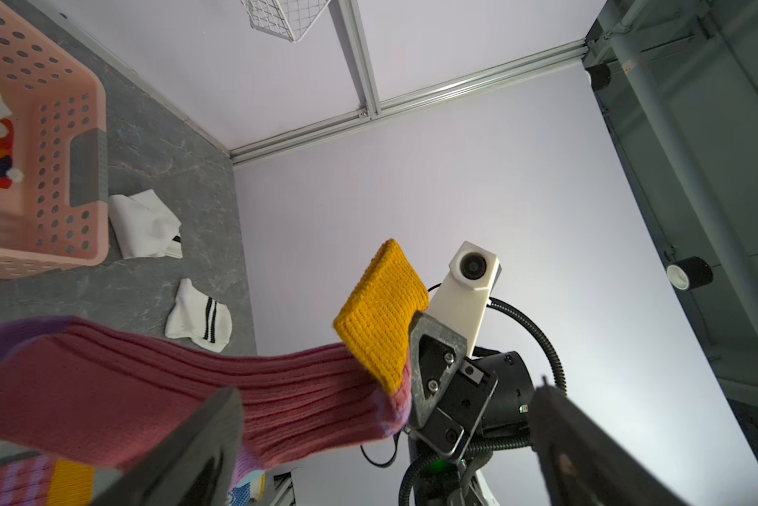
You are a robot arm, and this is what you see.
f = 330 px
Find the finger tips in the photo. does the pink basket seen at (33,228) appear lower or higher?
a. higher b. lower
a

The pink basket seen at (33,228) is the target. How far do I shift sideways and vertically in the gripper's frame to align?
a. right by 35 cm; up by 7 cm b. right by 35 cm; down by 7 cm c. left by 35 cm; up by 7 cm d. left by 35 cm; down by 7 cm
d

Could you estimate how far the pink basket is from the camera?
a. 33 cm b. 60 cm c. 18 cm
a

